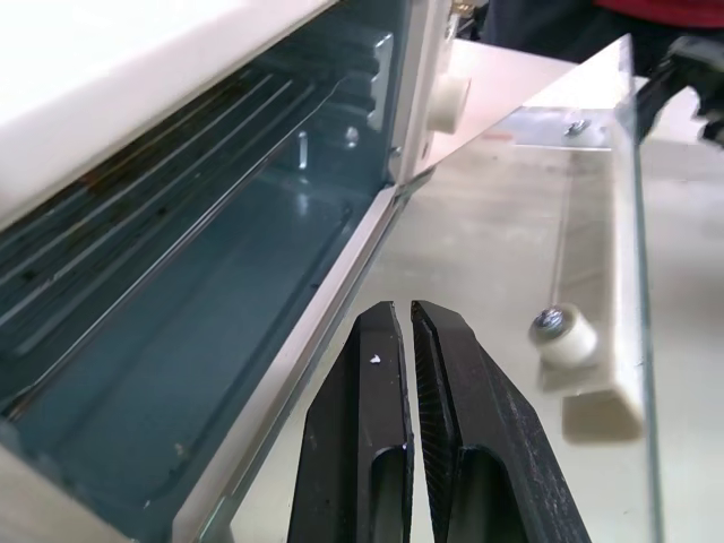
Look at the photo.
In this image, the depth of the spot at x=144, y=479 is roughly 18 centimetres.
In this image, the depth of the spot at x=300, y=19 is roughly 11 centimetres.
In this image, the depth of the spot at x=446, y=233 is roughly 32 centimetres.
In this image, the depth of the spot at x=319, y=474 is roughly 6 centimetres.
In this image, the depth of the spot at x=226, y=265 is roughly 26 centimetres.
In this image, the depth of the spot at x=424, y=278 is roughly 29 centimetres.
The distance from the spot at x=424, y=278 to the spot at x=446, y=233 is 5 centimetres.
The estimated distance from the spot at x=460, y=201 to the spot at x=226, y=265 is 18 centimetres.
